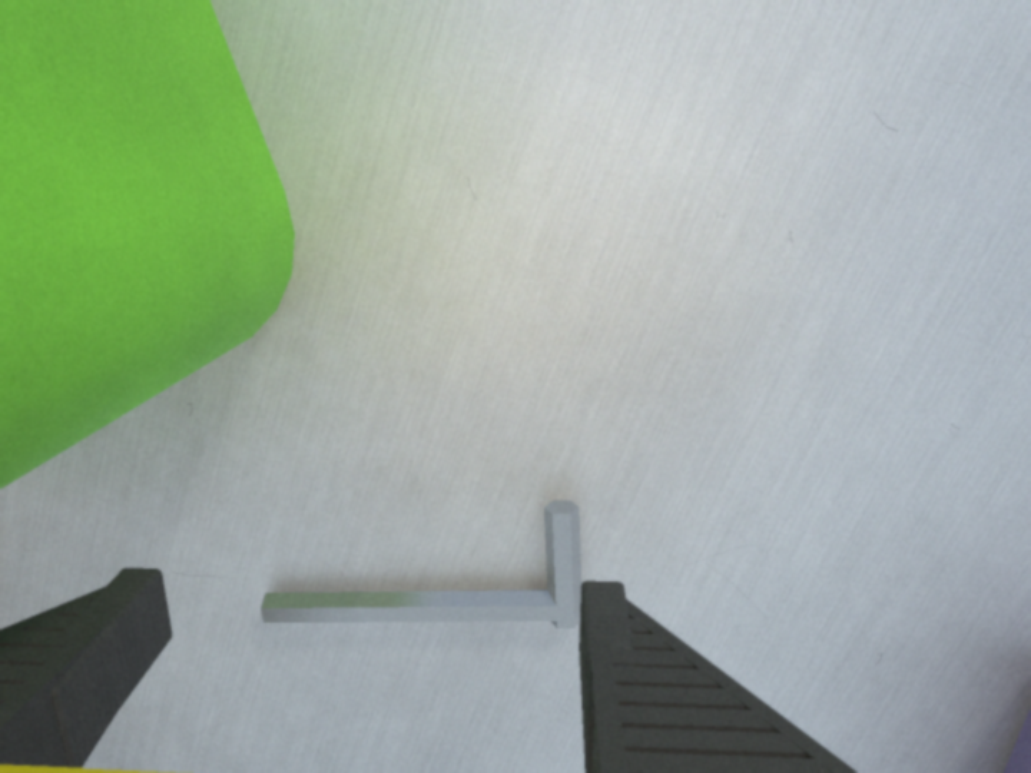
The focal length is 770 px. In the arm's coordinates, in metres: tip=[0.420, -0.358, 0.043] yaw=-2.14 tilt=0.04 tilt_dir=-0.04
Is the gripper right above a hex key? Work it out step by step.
Hex key: at (457, 603)
Going straight down, the gripper lands at: (414, 509)
Error right in the image ≈ 0.010 m
Error up in the image ≈ -0.020 m
Image right, in the arm's axes = (cos(yaw), sin(yaw)) = (cos(-2.14), sin(-2.14)) = (-0.539, -0.842)
Image up, in the arm's axes = (-sin(yaw), cos(yaw)) = (0.842, -0.539)
Move = error right * image right + error up * image up = 0.010 * (-0.539, -0.842) + (-0.020) * (0.842, -0.539) = (-0.022, 0.002) m
Target = tip + move = (0.420, -0.358) + (-0.022, 0.002) = (0.398, -0.356) m
Distance to move = sqrt((-0.022)^2 + 0.002^2) = 0.022 m
Lined up (within 0.02 m)? 0.022 >= 0.02, so no
